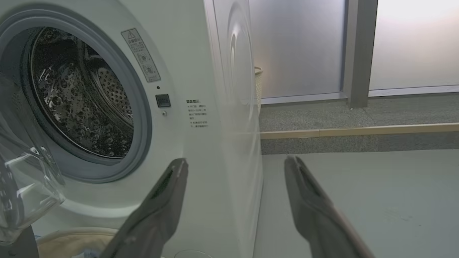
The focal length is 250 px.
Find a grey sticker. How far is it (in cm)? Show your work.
Pixel: (130, 34)
Opposite edges: (128, 29), (155, 80)
Span in pixels = √((155 − 128)² + (80 − 29)²) = 58 px
True span ≈ 8.2 cm
Depth = focal length × true span ÷ span in pixels = 250 × 8.2 ÷ 58 = 35.3 cm
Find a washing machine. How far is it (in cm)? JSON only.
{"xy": [110, 27], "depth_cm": 36.2}
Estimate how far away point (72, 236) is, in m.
0.54
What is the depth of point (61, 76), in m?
0.68
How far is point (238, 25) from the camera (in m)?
0.50
